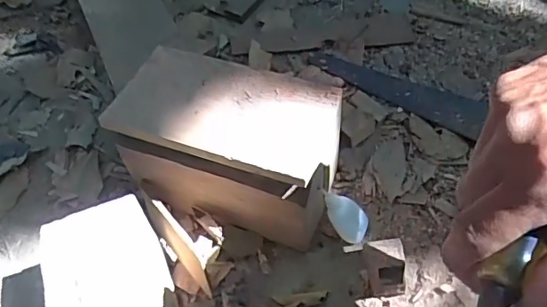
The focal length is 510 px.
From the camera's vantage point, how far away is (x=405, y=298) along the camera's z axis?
58.4 cm

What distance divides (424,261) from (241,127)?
27.1 centimetres

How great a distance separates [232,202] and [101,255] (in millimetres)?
163

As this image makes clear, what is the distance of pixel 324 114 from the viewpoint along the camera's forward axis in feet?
1.81

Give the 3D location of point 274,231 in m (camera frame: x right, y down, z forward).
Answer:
(0.002, 0.095, 0.621)

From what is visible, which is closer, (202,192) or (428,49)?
(202,192)

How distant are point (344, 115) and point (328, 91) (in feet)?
0.55

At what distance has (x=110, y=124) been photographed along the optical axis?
56.0 cm

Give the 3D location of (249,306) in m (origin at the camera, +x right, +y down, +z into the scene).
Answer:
(-0.028, 0.177, 0.584)

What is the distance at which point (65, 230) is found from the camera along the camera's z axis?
0.51 m

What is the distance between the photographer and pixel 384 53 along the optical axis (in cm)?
80.8

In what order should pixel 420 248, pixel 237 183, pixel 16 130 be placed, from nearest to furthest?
pixel 237 183, pixel 420 248, pixel 16 130

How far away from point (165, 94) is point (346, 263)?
29.8cm

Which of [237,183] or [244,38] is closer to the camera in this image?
[237,183]

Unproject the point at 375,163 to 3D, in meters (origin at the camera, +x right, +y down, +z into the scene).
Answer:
(0.138, 0.014, 0.685)

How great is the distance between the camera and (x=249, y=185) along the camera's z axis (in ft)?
1.81

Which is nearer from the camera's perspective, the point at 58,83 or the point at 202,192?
the point at 202,192

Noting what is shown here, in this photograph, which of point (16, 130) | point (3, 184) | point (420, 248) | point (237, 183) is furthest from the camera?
point (16, 130)

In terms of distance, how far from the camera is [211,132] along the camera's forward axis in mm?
554

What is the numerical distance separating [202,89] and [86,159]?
25.0 cm

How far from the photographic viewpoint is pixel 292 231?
609 millimetres

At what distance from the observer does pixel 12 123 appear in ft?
2.57

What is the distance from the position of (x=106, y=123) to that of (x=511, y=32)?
639 mm
